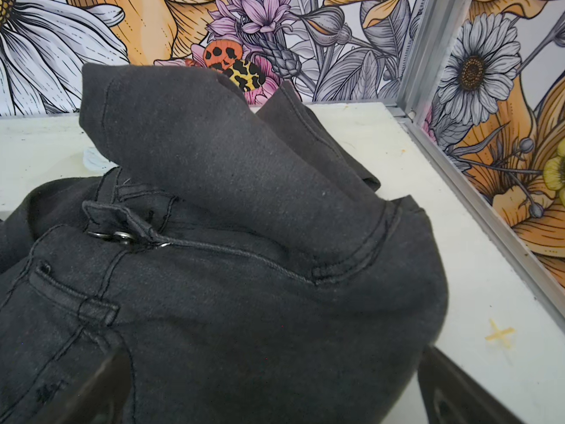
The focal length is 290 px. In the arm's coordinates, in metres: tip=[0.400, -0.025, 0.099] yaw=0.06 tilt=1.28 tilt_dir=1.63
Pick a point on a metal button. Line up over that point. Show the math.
Metal button: pixel (123, 237)
Spot straight below the gripper: (269, 403)
Offset right in the image ≈ -0.096 m
Offset up in the image ≈ 0.090 m
Image right, in the arm's axes = (cos(yaw), sin(yaw)) = (cos(0.06), sin(0.06)) = (0.998, 0.060)
Image up, in the arm's axes = (-sin(yaw), cos(yaw)) = (-0.060, 0.998)
Move = offset right · image right + offset up · image up = -0.096 · (0.998, 0.060) + 0.090 · (-0.060, 0.998) = (-0.101, 0.084) m
Goal = tip + move = (0.400, -0.025) + (-0.101, 0.084) = (0.299, 0.059) m
Distance to move = √((-0.101)² + 0.084²) = 0.131 m
Lined up to begin with (within 0.02 m)? 0.131 ≥ 0.02, so no
